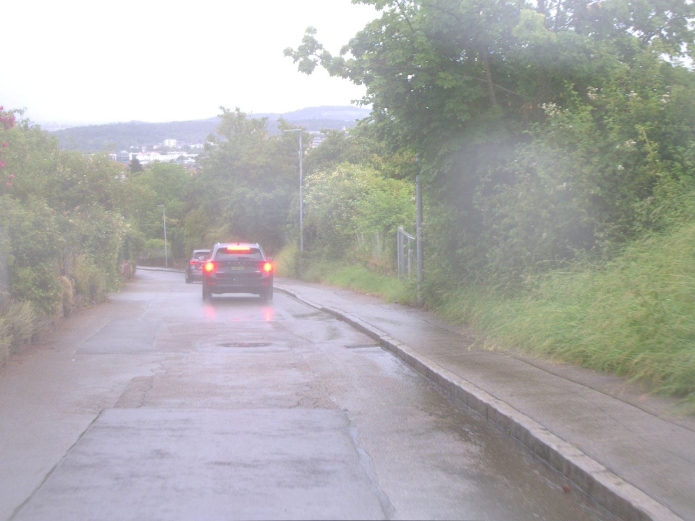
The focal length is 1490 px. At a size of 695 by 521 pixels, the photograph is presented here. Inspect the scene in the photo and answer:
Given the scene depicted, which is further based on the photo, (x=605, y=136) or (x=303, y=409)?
(x=605, y=136)

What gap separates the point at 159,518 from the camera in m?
7.80

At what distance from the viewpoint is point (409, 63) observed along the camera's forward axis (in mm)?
22350

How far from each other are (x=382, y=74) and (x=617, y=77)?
371 cm

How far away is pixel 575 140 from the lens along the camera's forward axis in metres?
20.3

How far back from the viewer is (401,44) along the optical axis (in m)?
22.8

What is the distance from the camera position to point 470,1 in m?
22.8

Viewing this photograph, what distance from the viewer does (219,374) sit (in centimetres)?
1606

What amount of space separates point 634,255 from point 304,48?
6434mm

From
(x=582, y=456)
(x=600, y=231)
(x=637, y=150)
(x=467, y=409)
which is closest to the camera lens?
(x=582, y=456)

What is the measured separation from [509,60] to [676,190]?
17.9 feet

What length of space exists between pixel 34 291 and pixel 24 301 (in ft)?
3.83

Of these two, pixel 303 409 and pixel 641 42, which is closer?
pixel 303 409

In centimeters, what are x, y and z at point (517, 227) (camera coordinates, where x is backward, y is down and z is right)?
(-2434, -53, 278)

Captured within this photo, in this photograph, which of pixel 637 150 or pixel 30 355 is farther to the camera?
pixel 637 150

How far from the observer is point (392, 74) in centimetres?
2324

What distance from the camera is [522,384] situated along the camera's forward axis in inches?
534

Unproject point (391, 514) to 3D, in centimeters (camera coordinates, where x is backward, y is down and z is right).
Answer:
(-793, 135, 23)

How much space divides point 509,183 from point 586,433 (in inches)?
556

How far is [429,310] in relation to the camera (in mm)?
25884

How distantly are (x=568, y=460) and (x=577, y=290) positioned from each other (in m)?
8.47

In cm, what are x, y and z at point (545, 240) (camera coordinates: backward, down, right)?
(-2091, -28, 278)

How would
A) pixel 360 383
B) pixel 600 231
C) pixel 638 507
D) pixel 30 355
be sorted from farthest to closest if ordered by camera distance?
1. pixel 600 231
2. pixel 30 355
3. pixel 360 383
4. pixel 638 507
